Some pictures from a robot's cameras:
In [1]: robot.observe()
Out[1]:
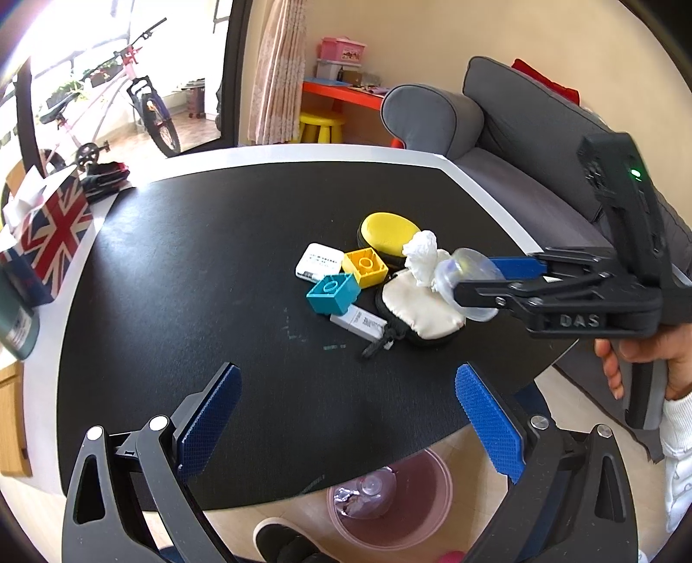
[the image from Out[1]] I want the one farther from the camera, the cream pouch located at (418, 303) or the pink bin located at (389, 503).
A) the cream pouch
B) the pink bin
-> B
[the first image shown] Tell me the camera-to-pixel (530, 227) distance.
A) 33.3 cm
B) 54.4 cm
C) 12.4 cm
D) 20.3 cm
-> B
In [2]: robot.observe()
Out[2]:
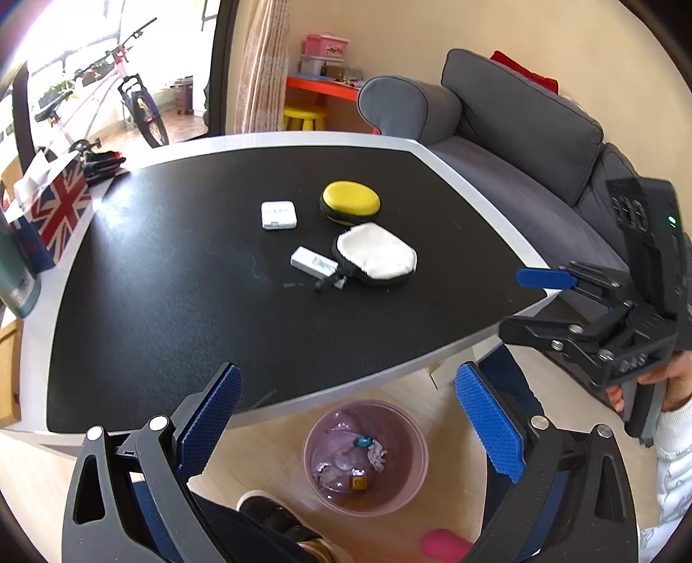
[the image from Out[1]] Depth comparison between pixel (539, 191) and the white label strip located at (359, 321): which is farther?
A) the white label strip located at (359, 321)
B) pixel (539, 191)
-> B
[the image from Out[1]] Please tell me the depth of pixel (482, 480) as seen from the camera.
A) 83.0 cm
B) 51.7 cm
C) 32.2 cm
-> B
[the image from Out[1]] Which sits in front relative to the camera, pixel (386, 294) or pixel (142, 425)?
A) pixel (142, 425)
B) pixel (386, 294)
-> A
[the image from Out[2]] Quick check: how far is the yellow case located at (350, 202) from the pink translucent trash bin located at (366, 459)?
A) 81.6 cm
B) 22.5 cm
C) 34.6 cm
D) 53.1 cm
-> D
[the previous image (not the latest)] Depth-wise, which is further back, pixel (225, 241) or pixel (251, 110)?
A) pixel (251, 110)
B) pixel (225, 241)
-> A
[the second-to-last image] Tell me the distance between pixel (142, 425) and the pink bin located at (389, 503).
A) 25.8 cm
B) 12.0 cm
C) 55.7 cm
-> C
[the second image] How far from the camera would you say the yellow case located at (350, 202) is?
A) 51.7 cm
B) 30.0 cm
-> B
